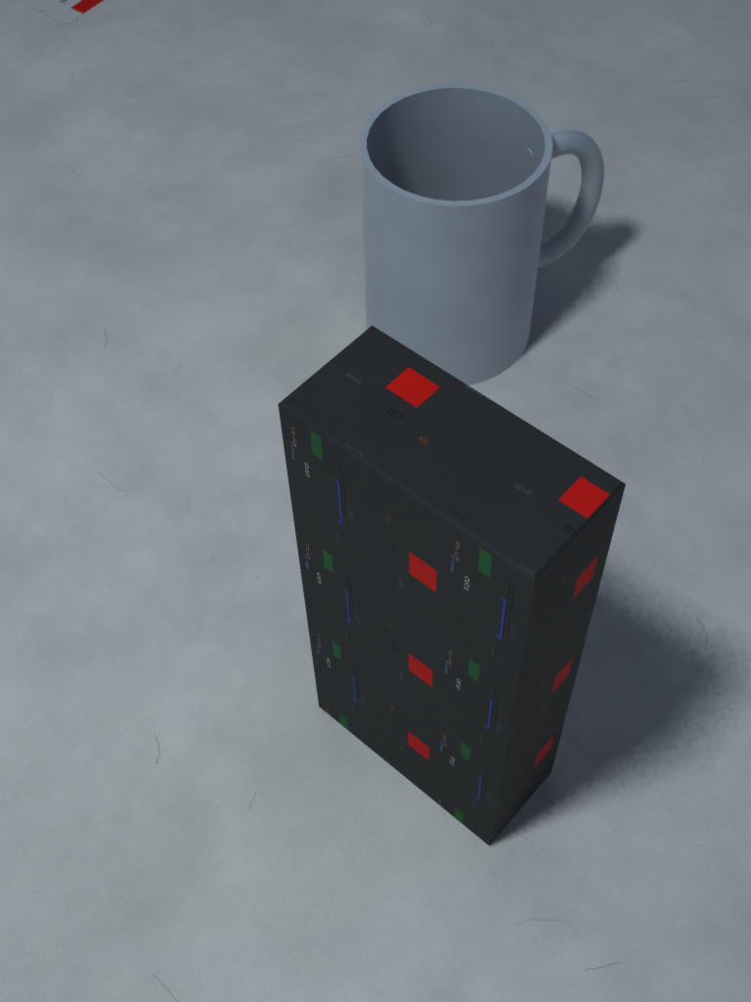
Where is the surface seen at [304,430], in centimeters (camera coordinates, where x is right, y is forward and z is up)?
(-1.8, 29.5, 1.8)

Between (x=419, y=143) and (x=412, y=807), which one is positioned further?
(x=419, y=143)

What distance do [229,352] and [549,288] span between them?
0.157 m

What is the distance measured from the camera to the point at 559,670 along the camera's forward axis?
13.24 inches

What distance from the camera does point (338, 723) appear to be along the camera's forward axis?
0.433 m

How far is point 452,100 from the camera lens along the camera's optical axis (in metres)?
0.492

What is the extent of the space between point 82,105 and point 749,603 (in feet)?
1.485

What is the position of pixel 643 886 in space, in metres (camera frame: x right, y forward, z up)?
(0.091, 0.396, -0.131)

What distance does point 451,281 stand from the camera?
0.476 metres

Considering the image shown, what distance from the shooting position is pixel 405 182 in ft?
1.706

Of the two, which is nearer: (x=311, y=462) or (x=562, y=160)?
(x=311, y=462)

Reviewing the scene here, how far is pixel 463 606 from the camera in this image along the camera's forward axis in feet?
0.974

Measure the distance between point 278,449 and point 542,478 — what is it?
0.805 feet

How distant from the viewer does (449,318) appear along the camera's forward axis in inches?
19.42

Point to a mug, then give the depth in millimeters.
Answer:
(463, 250), 462 millimeters

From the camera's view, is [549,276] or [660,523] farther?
[549,276]

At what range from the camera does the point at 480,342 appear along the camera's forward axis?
50.8 cm

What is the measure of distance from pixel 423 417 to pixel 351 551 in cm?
5.1
